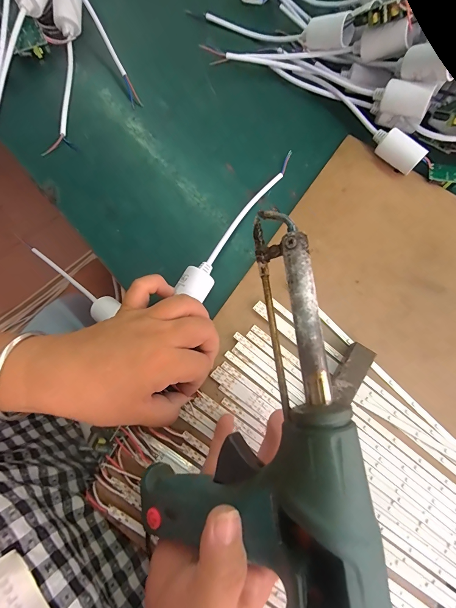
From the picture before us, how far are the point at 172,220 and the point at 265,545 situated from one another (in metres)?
0.26

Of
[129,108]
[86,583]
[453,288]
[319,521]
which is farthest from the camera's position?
[129,108]

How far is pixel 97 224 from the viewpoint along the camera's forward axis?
11.70 inches

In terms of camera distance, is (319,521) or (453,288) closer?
(319,521)

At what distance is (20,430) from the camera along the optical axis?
10.98 inches

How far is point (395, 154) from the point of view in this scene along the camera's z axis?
1.000 feet

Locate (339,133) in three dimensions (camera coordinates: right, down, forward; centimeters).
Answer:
(12.4, -19.0, 33.1)

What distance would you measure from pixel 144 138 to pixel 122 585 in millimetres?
398

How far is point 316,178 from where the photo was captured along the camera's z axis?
31.5 cm

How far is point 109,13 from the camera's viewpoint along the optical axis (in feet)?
1.23

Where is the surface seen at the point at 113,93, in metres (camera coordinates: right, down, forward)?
(-0.128, -0.235, 0.333)

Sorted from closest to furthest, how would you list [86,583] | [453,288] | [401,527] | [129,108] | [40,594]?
[40,594], [86,583], [401,527], [453,288], [129,108]

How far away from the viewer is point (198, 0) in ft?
1.22

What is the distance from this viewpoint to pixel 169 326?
22.0cm

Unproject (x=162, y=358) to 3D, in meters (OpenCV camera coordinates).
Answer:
(-0.044, 0.037, 0.201)

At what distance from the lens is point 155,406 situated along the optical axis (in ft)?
0.71

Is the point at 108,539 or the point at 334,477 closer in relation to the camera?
the point at 334,477

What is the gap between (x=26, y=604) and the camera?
0.15 meters

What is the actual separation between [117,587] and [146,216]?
11.97 inches

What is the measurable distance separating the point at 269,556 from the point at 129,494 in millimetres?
144

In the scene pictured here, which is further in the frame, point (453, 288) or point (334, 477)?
point (453, 288)

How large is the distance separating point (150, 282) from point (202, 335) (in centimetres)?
6.0
